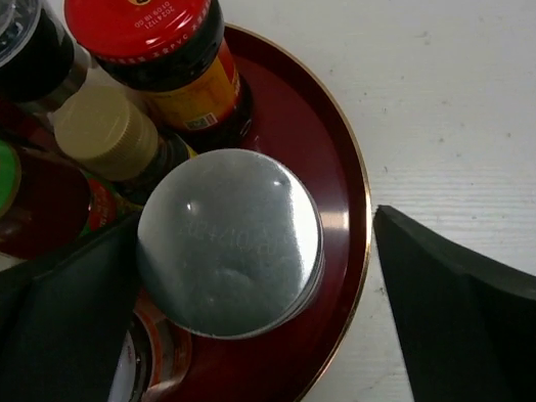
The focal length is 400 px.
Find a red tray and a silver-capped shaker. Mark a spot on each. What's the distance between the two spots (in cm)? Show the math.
Red tray: pixel (344, 172), depth ≈ 27.3 cm
Silver-capped shaker: pixel (229, 240), depth ≈ 11.3 cm
Difference in the image plane ≈ 6.2 cm
Depth difference = 27.3 − 11.3 = 16.0 cm
Straight-line distance = √(difference in the image plane² + depth difference²) = √(6.2² + 16.0²) = 17.2 cm
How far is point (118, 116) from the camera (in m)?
0.143
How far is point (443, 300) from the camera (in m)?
0.089
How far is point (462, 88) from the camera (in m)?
0.291
